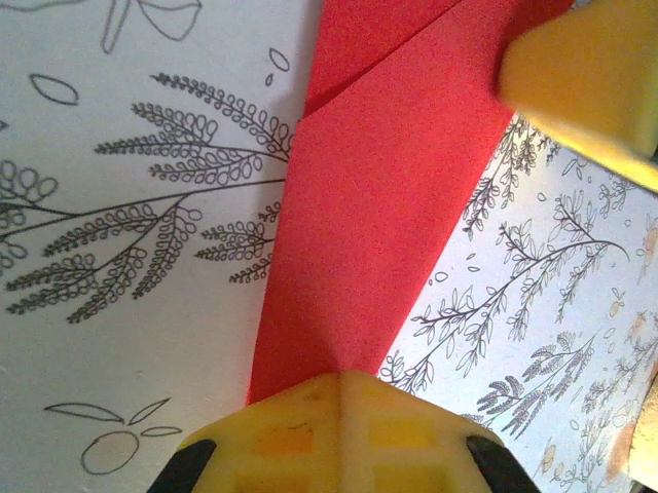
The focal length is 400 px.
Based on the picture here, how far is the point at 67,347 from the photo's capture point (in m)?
0.06

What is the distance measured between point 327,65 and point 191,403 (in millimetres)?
68

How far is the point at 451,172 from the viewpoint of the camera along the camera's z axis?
98 millimetres

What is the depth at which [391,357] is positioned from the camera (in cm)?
10.4

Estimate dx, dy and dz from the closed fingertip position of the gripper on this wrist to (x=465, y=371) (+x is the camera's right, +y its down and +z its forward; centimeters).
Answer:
(4.0, 0.5, 3.2)

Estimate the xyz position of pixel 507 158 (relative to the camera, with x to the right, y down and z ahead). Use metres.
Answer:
(0.050, -0.025, 0.115)

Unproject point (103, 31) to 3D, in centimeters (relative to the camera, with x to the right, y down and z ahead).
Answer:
(-3.2, -3.0, 5.5)

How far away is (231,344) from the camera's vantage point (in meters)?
0.08

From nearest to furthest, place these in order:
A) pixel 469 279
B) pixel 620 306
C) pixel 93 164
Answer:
pixel 93 164 < pixel 469 279 < pixel 620 306

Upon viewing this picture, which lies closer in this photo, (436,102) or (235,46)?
(235,46)

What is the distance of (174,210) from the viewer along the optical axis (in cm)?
6.6

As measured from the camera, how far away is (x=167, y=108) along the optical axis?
6.2cm

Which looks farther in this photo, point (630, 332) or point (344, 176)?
point (630, 332)

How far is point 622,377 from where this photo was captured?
216 millimetres

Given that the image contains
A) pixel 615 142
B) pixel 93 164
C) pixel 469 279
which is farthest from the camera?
pixel 469 279

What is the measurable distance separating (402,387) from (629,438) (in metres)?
0.23

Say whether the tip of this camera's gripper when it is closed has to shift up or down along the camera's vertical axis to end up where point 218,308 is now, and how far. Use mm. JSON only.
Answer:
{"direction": "up", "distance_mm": 23}

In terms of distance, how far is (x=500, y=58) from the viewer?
9.9cm

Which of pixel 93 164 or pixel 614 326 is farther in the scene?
pixel 614 326

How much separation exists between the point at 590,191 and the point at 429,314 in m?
0.09

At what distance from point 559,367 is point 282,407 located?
0.462 ft

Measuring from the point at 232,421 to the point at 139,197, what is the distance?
0.04m

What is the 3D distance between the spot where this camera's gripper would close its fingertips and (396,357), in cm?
2.0

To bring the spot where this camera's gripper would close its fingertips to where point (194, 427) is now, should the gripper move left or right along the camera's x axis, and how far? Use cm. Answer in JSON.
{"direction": "left", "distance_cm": 2.8}

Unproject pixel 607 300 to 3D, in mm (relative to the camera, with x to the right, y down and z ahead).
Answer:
(125, 24, 180)

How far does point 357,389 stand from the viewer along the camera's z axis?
0.08 m

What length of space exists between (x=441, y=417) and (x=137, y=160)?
6.5 centimetres
